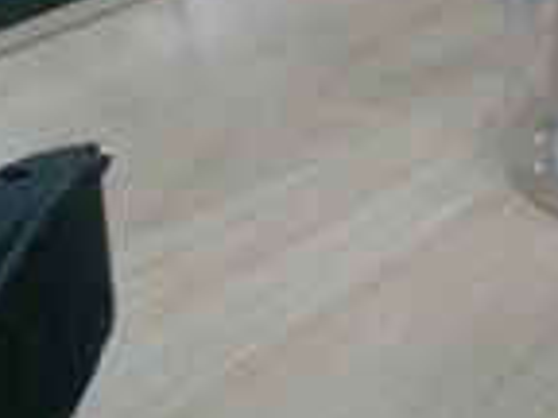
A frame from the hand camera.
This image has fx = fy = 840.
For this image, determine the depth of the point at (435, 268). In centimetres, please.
20.0 cm

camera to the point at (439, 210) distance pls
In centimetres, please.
21.6 cm

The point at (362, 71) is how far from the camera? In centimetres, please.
27.1 cm

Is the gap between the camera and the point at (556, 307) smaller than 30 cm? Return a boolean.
True

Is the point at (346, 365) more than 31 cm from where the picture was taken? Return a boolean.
False

